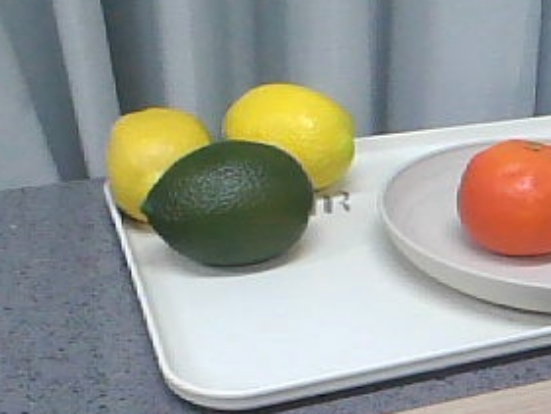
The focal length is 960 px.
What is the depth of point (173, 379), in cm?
39.8
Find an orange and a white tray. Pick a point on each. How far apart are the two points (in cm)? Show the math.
Orange: pixel (524, 195), depth ≈ 48.6 cm
White tray: pixel (336, 316), depth ≈ 46.7 cm
Offset across the image ≈ 11.2 cm
Depth offset = 48.6 - 46.7 = 1.9 cm
Total distance = √(offset across the image² + depth offset²) = √(11.2² + 1.9²) = 11.4 cm
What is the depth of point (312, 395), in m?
0.40
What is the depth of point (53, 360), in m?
0.43
